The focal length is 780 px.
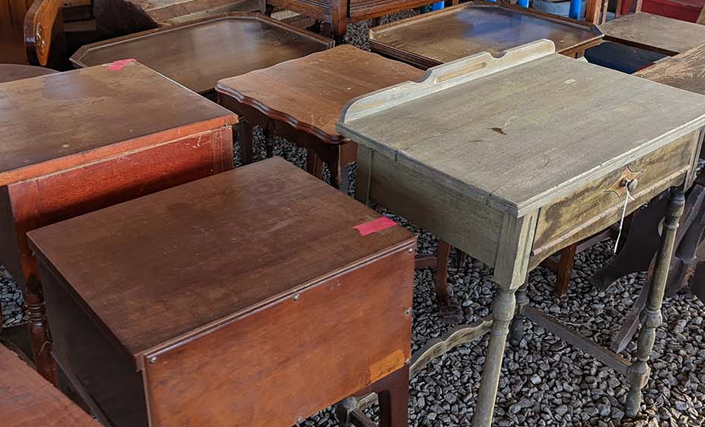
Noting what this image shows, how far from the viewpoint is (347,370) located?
1370 mm

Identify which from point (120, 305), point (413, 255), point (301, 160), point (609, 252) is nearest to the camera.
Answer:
point (120, 305)

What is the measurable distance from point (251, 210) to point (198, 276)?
0.24 metres

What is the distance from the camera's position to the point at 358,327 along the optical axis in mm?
1344

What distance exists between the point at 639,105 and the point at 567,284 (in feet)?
3.63

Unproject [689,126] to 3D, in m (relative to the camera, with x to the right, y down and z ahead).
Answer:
(0.72, -0.18, 1.68)

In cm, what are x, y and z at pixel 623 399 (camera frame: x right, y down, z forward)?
(80, 54, 230)

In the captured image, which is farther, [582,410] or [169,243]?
[582,410]

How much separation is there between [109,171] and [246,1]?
2.60 m

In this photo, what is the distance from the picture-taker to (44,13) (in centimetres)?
286

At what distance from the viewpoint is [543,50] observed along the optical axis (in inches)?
81.7

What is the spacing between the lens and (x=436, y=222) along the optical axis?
4.93 ft

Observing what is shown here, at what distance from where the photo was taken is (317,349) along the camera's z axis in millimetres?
1294

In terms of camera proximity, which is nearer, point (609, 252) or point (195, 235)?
point (195, 235)

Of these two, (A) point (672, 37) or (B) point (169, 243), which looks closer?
(B) point (169, 243)

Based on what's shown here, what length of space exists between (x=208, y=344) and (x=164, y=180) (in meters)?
0.58

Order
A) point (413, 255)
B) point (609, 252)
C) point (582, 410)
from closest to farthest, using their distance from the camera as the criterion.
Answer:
point (413, 255) → point (582, 410) → point (609, 252)

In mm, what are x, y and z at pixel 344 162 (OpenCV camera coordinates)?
(-20, -132, 2011)

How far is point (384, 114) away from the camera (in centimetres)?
167

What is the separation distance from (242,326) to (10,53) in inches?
86.0

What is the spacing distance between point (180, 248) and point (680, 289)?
2005 millimetres

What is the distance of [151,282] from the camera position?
1206 millimetres

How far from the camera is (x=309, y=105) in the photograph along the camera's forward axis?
81.8 inches
